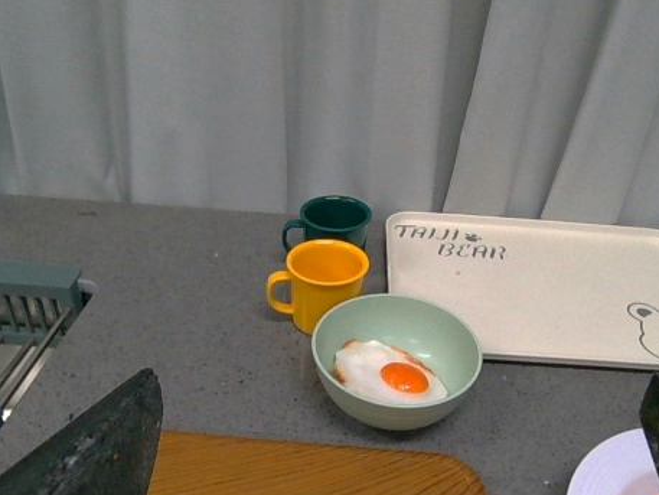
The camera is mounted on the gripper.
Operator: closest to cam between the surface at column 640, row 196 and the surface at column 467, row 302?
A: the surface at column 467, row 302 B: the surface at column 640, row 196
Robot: A
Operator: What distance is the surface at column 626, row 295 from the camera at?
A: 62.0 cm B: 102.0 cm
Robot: A
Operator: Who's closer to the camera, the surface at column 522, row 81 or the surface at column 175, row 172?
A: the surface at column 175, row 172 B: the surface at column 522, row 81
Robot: B
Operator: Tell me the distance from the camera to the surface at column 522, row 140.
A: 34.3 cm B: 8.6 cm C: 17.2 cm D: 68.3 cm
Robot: D
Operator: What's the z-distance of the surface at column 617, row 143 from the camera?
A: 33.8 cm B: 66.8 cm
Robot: B
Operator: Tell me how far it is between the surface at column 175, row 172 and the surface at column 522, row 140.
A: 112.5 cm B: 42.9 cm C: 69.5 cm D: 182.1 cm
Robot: B
